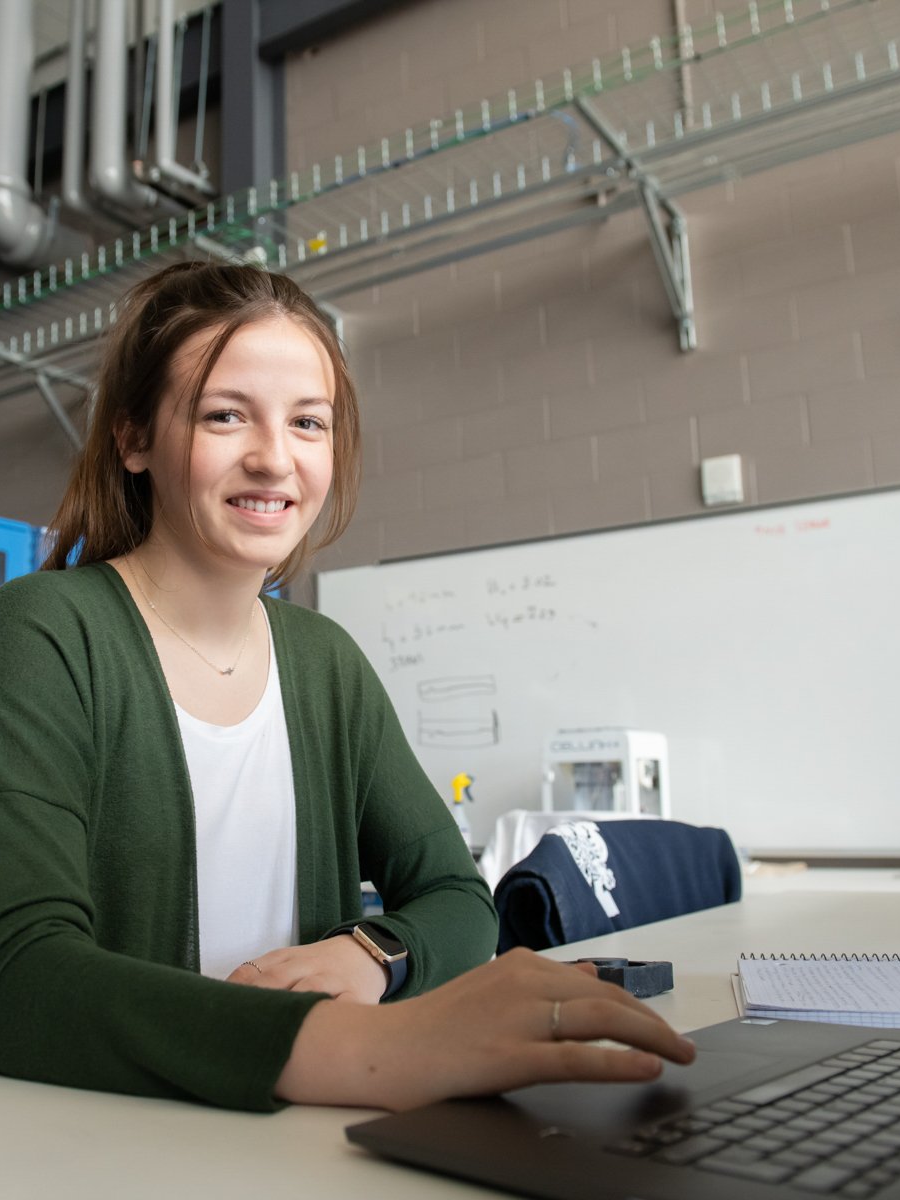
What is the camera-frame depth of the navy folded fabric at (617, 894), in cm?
137.9
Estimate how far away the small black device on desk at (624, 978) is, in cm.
82.5
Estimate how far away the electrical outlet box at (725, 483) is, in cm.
276.4
